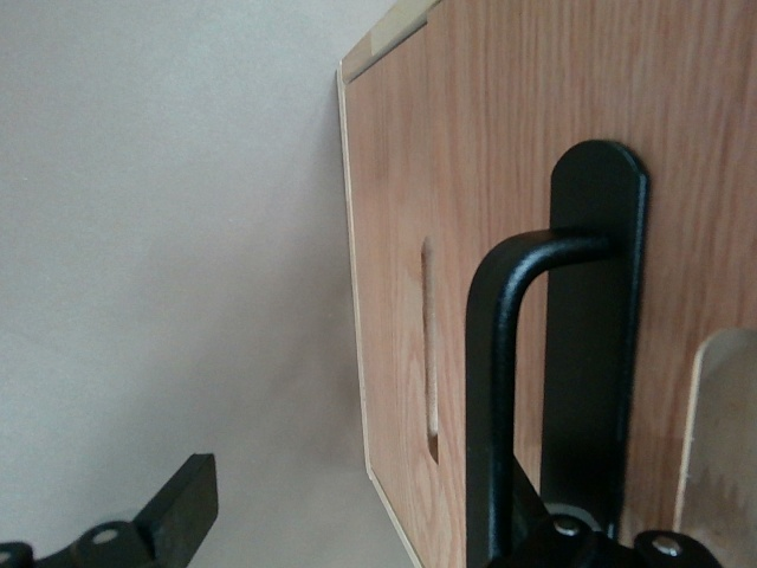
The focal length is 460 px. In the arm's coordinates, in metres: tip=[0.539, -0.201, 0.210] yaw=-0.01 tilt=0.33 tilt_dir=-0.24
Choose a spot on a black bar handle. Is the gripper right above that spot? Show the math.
Black bar handle: at (495, 391)
Going straight down, the gripper lands at: (280, 300)
Error right in the picture ≈ 0.019 m
Error up in the picture ≈ 0.043 m (measured parallel to the ground, though from here the point appears below the landing spot)
Picture right, in the arm's axes = (cos(yaw), sin(yaw)) = (cos(-0.01), sin(-0.01)) = (1.000, -0.010)
Picture up, in the arm's axes = (-sin(yaw), cos(yaw)) = (0.010, 1.000)
Move = error right × picture right + error up × picture up = 0.019 × (1.000, -0.010) + 0.043 × (0.010, 1.000) = (0.019, 0.043) m
Target = tip + move = (0.539, -0.201) + (0.019, 0.043) = (0.558, -0.158) m
Length of the move = √(0.019² + 0.043²) = 0.047 m
Lined up (within 0.02 m)? 0.047 ≥ 0.02, so no
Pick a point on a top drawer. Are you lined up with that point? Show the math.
Top drawer: at (497, 154)
Going straight down, the gripper lands at: (280, 300)
Error right in the picture ≈ 0.055 m
Error up in the picture ≈ 0.097 m
Picture right, in the arm's axes = (cos(yaw), sin(yaw)) = (cos(-0.01), sin(-0.01)) = (1.000, -0.010)
Picture up, in the arm's axes = (-sin(yaw), cos(yaw)) = (0.010, 1.000)
Move = error right × picture right + error up × picture up = 0.055 × (1.000, -0.010) + 0.097 × (0.010, 1.000) = (0.056, 0.096) m
Target = tip + move = (0.539, -0.201) + (0.056, 0.096) = (0.595, -0.105) m
Length of the move = √(0.056² + 0.096²) = 0.111 m
Lined up (within 0.02 m)? 0.111 ≥ 0.02, so no
